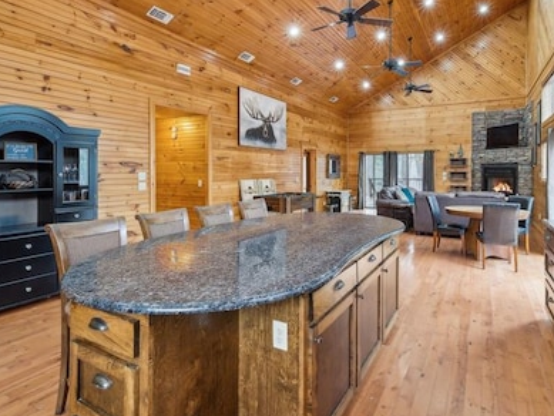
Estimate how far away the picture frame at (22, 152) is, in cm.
357.4
